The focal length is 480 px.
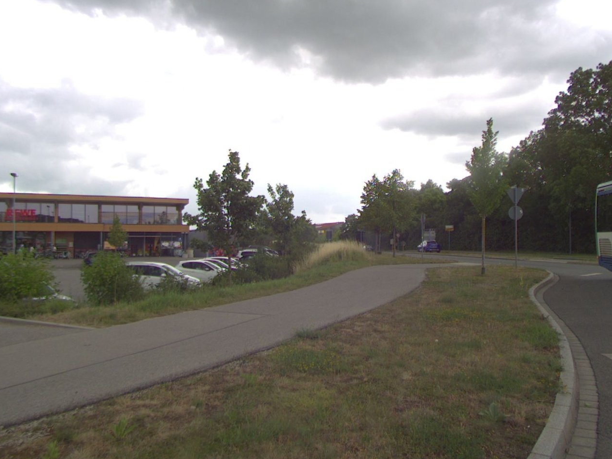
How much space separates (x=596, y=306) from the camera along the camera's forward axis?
369 inches

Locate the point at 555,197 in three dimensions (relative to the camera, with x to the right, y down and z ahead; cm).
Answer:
(2266, -282, 4352)

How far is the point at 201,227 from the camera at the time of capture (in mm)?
19681

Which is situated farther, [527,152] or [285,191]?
[527,152]

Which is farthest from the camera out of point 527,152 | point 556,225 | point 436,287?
point 527,152

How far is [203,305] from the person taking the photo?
32.0ft

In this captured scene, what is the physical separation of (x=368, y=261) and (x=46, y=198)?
2099 inches

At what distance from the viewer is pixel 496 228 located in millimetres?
53685

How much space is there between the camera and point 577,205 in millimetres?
38388

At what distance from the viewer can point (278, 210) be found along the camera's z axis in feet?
114

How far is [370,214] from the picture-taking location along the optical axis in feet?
130

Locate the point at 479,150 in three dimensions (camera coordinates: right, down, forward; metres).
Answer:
(6.18, -2.71, 17.07)

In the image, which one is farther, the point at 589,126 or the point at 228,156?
the point at 589,126

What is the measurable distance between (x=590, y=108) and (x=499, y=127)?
27.7m

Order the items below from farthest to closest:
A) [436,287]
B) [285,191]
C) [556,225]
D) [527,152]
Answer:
[527,152], [556,225], [285,191], [436,287]

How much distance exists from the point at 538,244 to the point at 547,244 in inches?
32.5

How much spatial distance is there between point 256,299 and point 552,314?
582 cm

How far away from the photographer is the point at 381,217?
3415 cm

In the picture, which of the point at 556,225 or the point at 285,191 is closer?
the point at 285,191

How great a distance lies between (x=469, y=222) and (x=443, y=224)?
7.09 m

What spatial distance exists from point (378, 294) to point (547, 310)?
3.64 metres

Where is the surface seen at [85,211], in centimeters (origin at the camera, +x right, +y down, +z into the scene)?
(-3597, -284, 7824)

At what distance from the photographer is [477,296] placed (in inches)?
406
